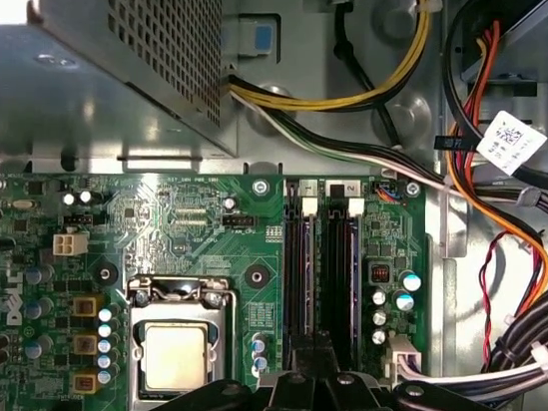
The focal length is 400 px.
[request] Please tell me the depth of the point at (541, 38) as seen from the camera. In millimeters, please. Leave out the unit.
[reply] 137
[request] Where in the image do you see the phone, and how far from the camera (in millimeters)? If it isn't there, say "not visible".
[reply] not visible
